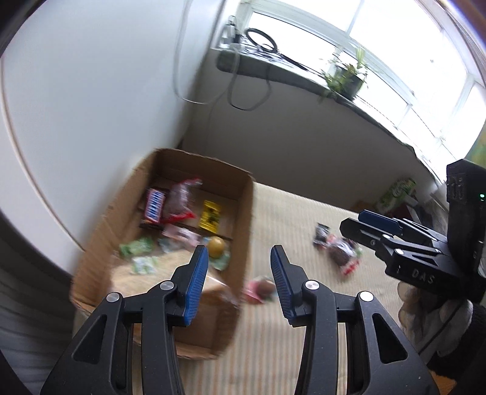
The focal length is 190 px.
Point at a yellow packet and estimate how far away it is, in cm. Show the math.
Position in the image: (210, 215)
Endpoints: (201, 215), (219, 219)
Span in pixels = sqrt((219 - 201)^2 + (219 - 215)^2) = 18 px
Physical span: about 2.8 cm
Depth = focal length * physical span / span in pixels = 190 * 2.8 / 18 = 29.6 cm
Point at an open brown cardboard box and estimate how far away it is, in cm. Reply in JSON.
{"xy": [245, 213], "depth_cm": 25.9}
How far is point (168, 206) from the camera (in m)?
0.242
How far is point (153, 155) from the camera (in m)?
0.258
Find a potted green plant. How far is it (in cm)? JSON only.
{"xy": [346, 76], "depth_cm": 46.6}
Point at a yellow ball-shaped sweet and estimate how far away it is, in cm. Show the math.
Position in the image: (216, 246)
Endpoints: (207, 243), (223, 252)
Span in pixels = sqrt((223 - 207)^2 + (252 - 243)^2) = 18 px
Physical span: about 2.5 cm
Depth = focal length * physical span / span in pixels = 190 * 2.5 / 18 = 26.4 cm
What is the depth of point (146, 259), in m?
0.183
